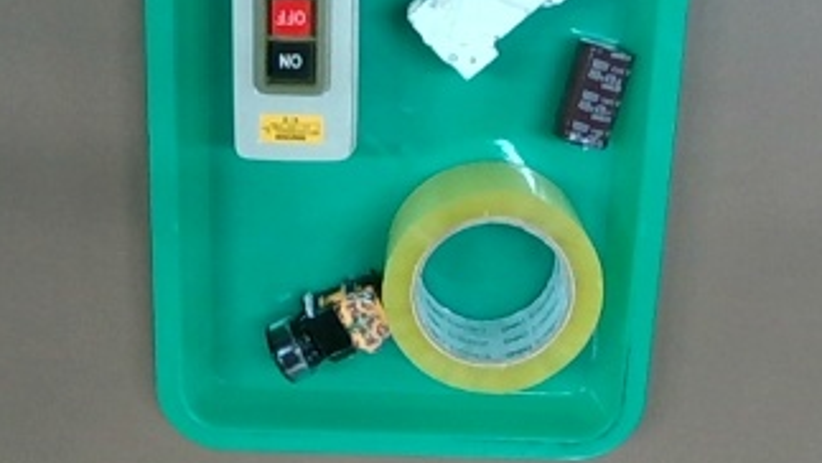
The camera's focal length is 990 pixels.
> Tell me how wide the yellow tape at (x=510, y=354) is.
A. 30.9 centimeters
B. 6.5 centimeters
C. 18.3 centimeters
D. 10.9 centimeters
D
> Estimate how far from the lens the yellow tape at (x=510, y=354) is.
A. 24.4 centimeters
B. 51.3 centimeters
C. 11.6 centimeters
B
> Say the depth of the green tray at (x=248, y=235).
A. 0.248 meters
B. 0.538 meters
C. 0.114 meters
B
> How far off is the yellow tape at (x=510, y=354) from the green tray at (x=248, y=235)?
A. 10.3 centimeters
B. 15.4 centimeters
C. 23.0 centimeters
B
